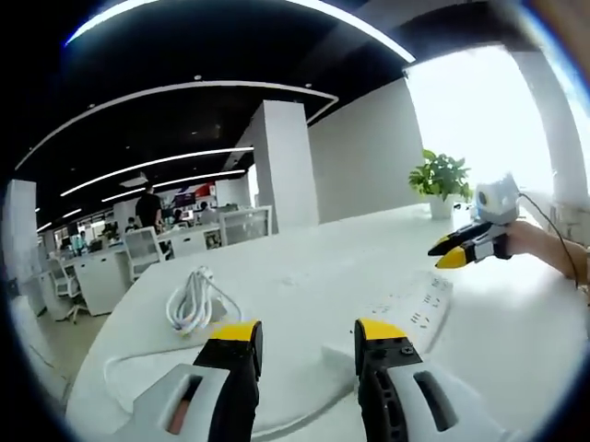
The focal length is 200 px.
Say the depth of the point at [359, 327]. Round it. Around 9 centimeters.
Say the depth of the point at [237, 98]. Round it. Around 255 centimeters.
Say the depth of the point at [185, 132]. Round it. Around 306 centimeters.
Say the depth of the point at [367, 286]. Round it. Around 33 centimeters.
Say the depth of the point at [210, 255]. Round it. Around 71 centimeters.
